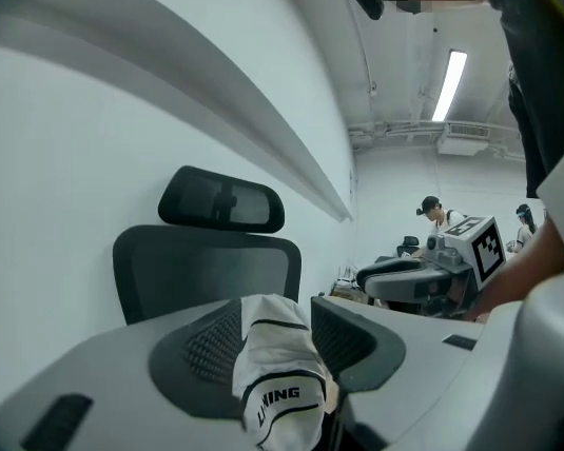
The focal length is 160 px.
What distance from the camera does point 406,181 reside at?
2702 millimetres

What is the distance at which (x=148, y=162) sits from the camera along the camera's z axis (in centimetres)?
30.0

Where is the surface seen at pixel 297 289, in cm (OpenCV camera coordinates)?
(5.5, 21.7, 51.9)

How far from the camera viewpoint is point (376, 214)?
301.2 centimetres

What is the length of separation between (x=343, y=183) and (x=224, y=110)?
1.573 metres

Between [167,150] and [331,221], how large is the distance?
185.2 centimetres

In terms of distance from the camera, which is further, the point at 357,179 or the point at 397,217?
the point at 357,179

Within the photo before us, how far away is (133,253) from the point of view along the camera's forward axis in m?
0.263

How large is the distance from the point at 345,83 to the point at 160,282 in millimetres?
2629

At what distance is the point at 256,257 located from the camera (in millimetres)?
488

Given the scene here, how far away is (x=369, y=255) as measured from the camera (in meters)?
3.013

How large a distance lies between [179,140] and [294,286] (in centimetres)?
57.7

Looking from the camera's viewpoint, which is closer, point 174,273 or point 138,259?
point 138,259

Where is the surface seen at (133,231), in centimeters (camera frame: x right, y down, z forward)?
(-32.1, 1.4, 26.6)

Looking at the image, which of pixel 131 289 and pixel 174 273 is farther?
pixel 174 273

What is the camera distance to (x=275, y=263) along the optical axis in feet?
1.701

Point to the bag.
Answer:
(277,386)

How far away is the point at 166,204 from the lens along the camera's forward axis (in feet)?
1.019
